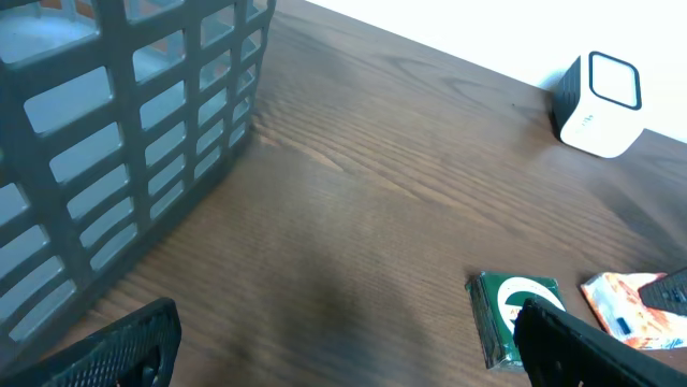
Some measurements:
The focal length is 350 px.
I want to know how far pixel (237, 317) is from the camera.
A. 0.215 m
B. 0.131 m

A. 0.215 m

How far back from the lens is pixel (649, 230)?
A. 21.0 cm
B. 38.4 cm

B. 38.4 cm

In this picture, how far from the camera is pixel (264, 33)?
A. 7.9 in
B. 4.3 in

A. 7.9 in

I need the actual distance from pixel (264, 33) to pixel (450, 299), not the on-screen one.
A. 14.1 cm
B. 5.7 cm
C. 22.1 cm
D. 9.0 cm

C. 22.1 cm

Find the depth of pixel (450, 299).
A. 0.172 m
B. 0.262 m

B. 0.262 m

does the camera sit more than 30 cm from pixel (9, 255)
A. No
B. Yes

A. No

